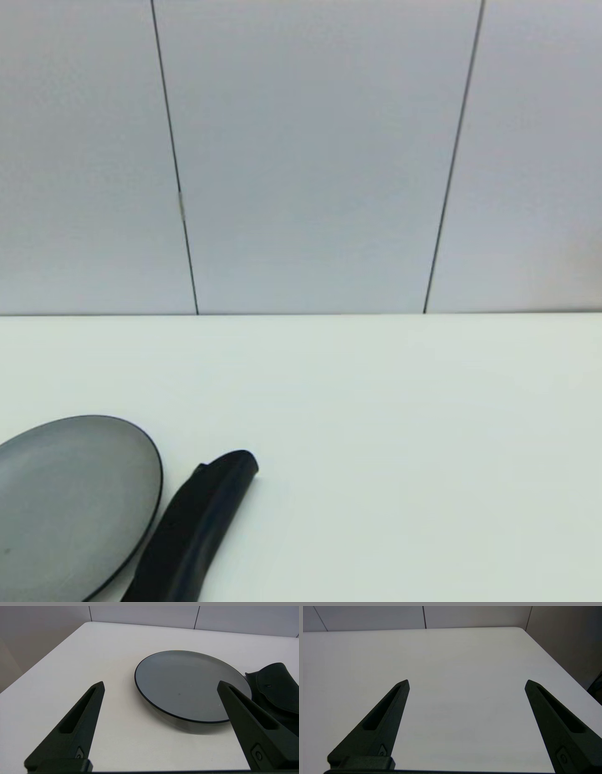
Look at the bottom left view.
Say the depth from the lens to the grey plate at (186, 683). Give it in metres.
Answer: 0.313 m, roughly.
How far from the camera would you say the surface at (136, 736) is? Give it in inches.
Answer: Its depth is about 8.6 in.
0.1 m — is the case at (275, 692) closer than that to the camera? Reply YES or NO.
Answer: NO
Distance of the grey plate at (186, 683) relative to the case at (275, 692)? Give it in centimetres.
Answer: It comes to 15.6 cm.
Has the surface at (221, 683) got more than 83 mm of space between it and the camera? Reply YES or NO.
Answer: YES
